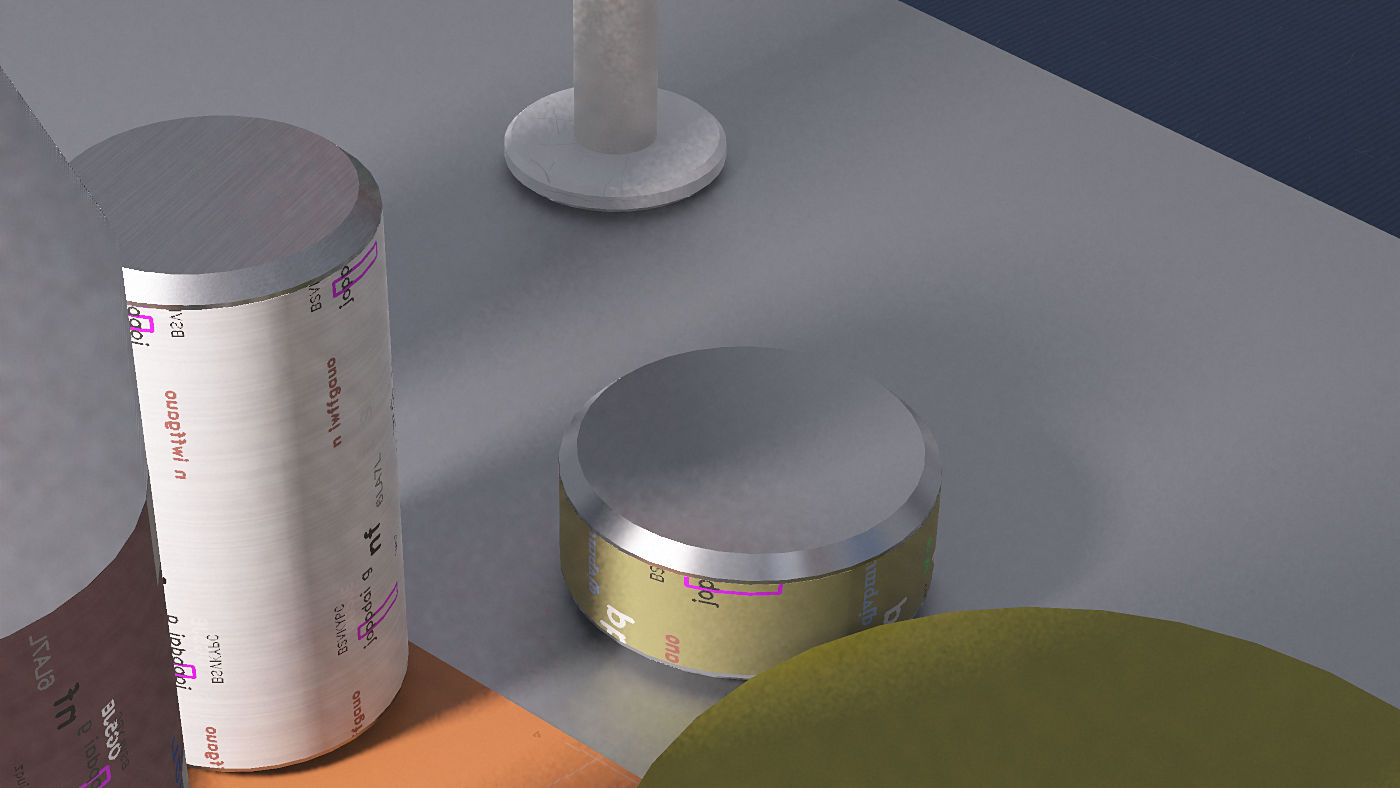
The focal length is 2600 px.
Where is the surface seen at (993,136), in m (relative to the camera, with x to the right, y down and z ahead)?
(0.086, -0.075, 0.759)

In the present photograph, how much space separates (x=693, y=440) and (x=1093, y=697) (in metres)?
0.10

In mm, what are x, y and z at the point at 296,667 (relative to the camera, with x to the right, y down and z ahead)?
(-80, 55, 519)

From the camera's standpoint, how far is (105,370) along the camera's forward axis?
0.34m

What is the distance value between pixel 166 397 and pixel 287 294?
0.03 metres

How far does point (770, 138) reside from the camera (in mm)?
756

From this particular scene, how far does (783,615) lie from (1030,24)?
232.2cm

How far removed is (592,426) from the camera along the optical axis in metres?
0.58

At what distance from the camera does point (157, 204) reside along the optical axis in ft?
1.59

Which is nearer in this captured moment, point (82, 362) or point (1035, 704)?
point (82, 362)

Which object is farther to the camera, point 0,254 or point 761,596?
point 761,596

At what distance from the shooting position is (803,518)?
553 mm

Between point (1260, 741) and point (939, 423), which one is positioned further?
point (939, 423)

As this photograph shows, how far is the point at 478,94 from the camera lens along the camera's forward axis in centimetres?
77.4

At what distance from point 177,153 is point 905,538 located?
0.567 ft

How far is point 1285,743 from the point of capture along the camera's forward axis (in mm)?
534

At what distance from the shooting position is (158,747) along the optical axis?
1.255 ft
